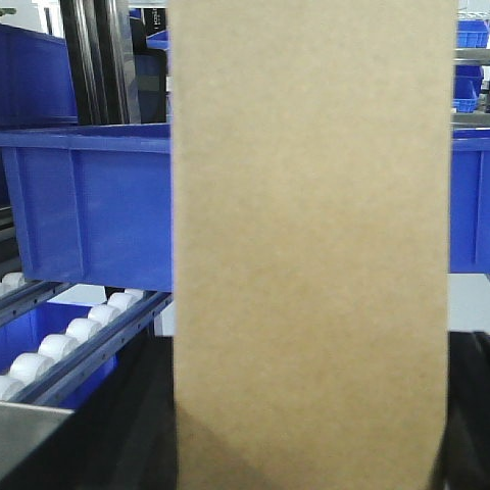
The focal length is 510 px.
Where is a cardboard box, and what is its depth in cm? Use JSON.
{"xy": [312, 245], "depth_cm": 8.1}
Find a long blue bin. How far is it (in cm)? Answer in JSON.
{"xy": [79, 204], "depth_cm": 55.8}
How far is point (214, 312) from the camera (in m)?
0.08
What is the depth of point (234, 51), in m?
0.08
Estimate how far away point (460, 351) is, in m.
0.10
